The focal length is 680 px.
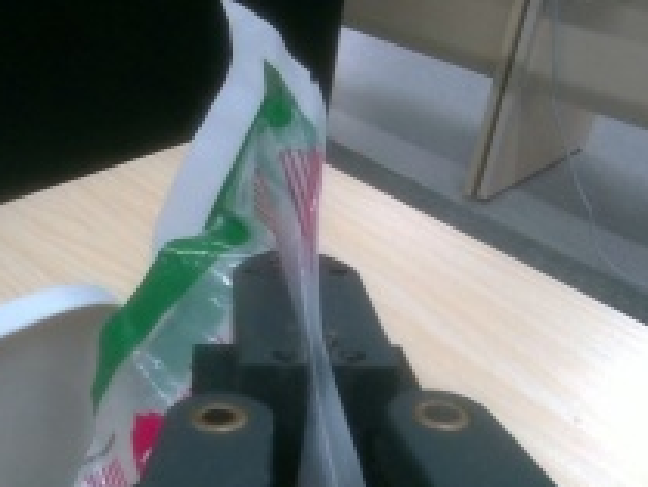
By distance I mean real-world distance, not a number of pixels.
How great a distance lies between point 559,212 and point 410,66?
3.428 feet

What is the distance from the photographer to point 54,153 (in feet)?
3.194

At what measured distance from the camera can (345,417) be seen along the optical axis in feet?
0.260

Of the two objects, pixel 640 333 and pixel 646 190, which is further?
pixel 646 190

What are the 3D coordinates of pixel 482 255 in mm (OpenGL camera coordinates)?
(113, -9, -516)

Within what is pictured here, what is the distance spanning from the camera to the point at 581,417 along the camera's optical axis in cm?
39.4

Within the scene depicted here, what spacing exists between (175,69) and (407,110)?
1.402m

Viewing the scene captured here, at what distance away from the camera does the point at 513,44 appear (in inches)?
67.40

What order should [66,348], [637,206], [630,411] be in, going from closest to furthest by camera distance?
[66,348] → [630,411] → [637,206]

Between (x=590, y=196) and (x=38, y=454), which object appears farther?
(x=590, y=196)

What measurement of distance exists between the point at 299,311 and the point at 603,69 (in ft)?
5.542

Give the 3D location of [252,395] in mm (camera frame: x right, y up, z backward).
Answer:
(-9, -19, -82)

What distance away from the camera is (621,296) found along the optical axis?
1.642 m

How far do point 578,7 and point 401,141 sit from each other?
71.8 centimetres

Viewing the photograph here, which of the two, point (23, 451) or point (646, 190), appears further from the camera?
point (646, 190)

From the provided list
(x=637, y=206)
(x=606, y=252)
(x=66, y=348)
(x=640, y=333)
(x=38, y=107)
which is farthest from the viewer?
(x=637, y=206)

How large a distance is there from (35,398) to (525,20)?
1.701m

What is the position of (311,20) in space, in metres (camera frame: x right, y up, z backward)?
(-0.029, 0.445, -1.365)

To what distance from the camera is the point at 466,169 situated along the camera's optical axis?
2072 millimetres

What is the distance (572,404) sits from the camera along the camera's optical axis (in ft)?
1.314

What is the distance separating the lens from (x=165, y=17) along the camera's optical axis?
1.060 metres

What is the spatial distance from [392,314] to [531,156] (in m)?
1.680

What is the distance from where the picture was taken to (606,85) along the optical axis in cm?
162.1
